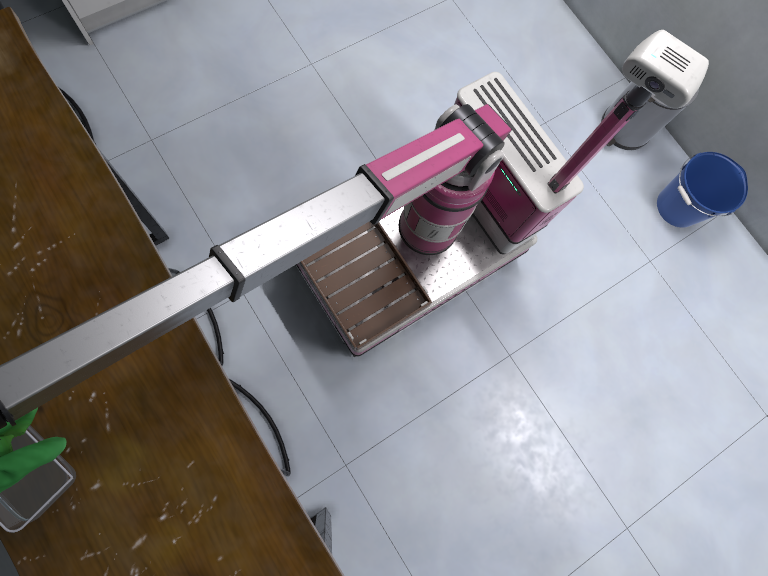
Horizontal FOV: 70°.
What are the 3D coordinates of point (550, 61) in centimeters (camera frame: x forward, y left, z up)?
(267.4, -81.5, 110.9)

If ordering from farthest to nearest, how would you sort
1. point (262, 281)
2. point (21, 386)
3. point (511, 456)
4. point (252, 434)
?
point (511, 456) → point (252, 434) → point (262, 281) → point (21, 386)

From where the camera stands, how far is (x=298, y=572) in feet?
3.572

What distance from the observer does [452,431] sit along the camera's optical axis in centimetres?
217.2

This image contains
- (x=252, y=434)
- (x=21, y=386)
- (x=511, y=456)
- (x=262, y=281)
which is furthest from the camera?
(x=511, y=456)

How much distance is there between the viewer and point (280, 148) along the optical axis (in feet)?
7.923

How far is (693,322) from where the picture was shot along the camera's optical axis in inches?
94.19

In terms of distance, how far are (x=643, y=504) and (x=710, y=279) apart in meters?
1.038

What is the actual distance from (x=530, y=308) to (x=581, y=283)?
0.871 ft

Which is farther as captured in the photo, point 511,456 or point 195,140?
point 195,140

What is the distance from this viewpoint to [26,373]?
80.1 centimetres

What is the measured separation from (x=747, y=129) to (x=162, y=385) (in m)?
2.446

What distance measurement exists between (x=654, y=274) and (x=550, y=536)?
3.966ft

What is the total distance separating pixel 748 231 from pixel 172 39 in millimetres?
2802

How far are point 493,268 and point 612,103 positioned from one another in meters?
1.122

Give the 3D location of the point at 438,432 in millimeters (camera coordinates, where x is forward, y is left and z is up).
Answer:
(2165, -216, -573)

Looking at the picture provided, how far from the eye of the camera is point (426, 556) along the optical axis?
2044 mm

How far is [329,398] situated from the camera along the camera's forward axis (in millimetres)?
2158

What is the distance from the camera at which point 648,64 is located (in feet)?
3.520

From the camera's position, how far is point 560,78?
2.654 meters

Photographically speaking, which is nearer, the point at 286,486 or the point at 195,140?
the point at 286,486

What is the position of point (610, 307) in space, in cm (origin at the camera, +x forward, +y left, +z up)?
(237.3, -98.4, -8.5)

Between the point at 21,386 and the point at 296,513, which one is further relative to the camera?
the point at 296,513
